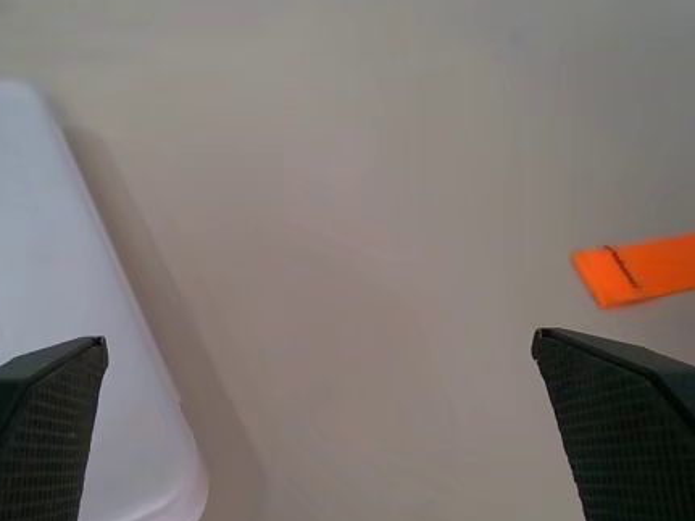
- Which is nearer to us in this shot, the spot at (640,497) or the spot at (547,349)?
- The spot at (640,497).
- Less than 200 millimeters between the lens and the spot at (587,500)? (Y/N)
- Y.
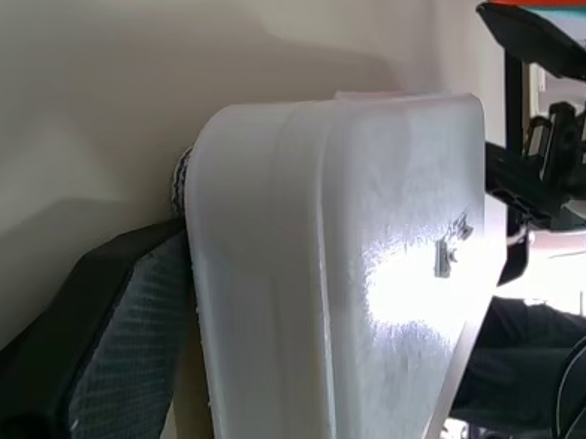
- Which is nearer to us in this shot, the spot at (570,215) or the spot at (205,235)?
- The spot at (205,235).
- Less than 50 millimeters between the lens and the spot at (9,167)? (Y/N)
- N.
